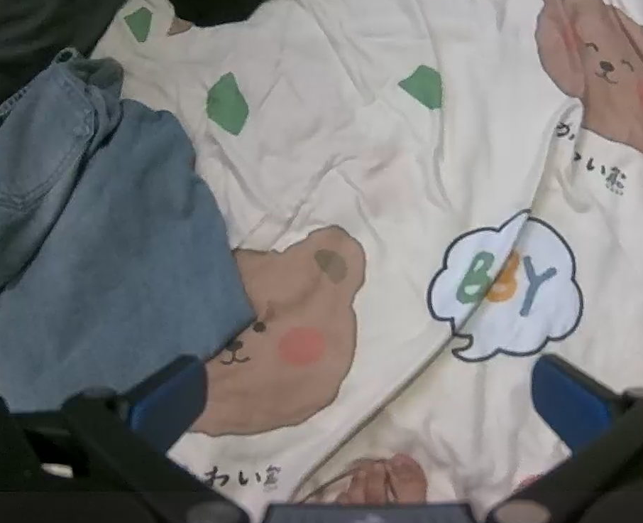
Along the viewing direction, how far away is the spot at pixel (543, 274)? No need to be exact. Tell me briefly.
It's 421mm away.
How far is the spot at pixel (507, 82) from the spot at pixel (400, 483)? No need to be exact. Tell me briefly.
That's roughly 378mm.
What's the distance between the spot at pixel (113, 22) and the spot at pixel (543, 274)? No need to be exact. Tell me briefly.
~585mm
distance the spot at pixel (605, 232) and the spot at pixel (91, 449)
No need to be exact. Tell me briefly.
It's about 447mm.
